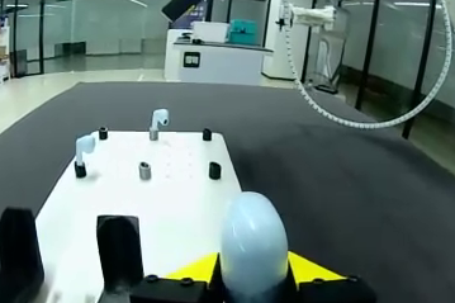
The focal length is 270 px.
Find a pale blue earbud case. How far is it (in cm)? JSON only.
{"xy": [252, 233], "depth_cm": 8.5}
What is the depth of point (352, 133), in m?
0.41
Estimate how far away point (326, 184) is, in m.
0.25
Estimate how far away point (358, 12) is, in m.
3.02
